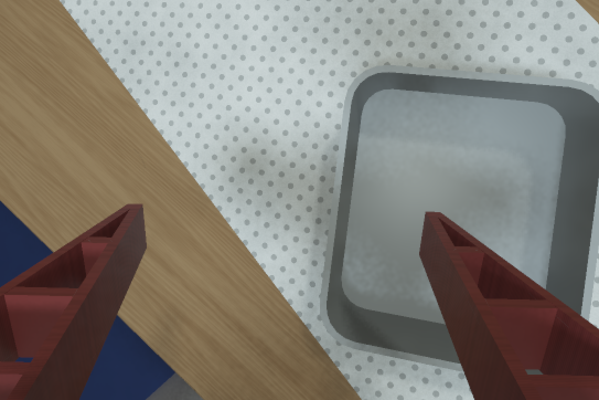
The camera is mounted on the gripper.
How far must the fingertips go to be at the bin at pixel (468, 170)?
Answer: Something like 0.140 meters.
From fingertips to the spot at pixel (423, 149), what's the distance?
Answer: Roughly 0.133 meters.
